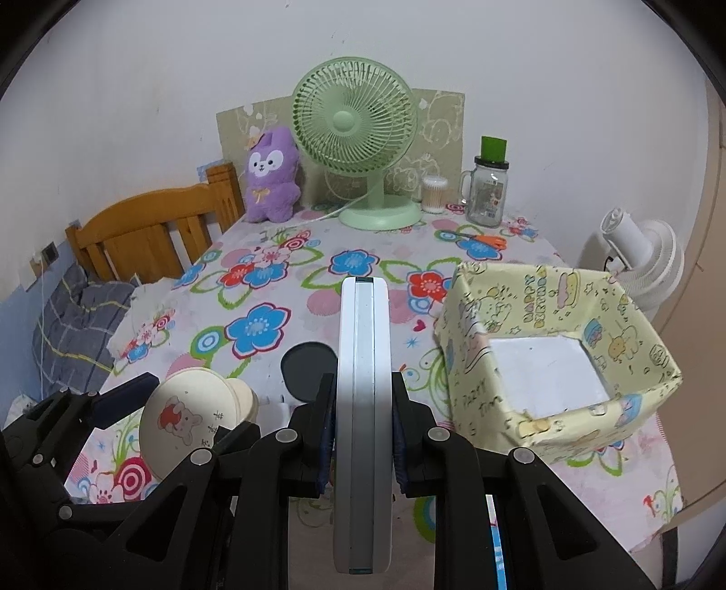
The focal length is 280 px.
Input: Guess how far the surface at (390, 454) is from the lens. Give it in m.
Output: The camera is 0.086 m from the surface at (390, 454).
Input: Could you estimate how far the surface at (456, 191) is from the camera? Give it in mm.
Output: It's 605 mm away.
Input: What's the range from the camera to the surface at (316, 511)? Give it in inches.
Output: About 6.6 in from the camera.
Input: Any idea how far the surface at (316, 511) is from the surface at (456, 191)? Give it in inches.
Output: ~26.5 in
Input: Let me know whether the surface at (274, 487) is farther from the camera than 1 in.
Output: Yep.
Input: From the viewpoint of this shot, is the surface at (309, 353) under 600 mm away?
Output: Yep.
